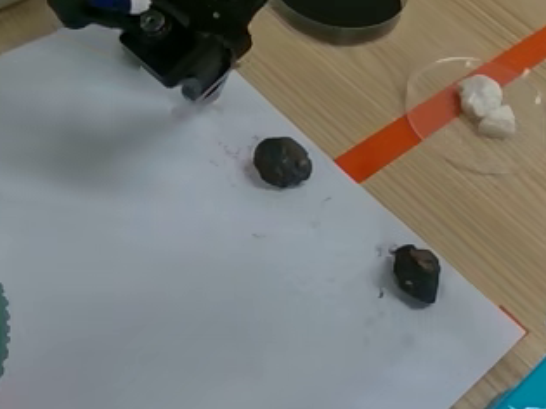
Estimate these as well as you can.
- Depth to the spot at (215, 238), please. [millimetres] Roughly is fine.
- ~334 millimeters.
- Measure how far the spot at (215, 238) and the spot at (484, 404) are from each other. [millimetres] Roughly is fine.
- ~149 millimeters.
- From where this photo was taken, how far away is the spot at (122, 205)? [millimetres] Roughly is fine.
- ~342 millimeters.
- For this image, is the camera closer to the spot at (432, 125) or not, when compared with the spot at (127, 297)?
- No.
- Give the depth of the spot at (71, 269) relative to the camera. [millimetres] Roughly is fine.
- ~320 millimeters.
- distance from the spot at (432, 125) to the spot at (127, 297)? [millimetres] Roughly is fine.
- ~196 millimeters.
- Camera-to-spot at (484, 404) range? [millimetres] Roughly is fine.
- ~290 millimeters.
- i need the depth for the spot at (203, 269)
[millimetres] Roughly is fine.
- ~323 millimeters.
